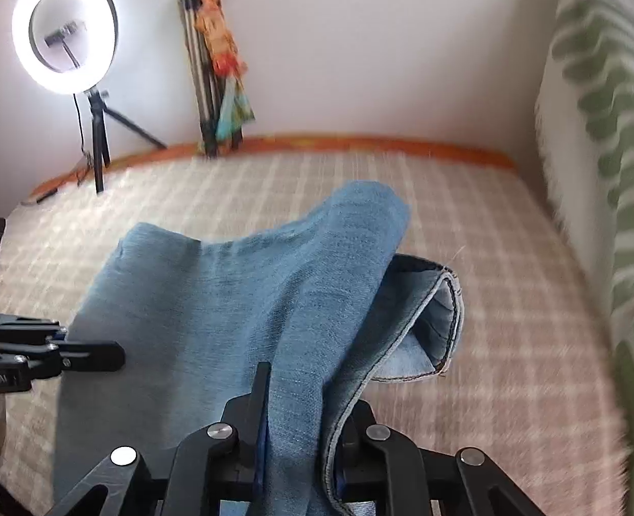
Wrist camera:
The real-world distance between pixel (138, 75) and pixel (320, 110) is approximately 35.8 centimetres.
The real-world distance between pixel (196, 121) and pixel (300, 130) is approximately 20.2 centimetres.
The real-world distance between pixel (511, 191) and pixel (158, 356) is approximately 49.8 centimetres.
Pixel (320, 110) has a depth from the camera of 51.7 centimetres.
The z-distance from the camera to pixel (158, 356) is 16.6 centimetres.
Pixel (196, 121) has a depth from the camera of 54.7 centimetres.
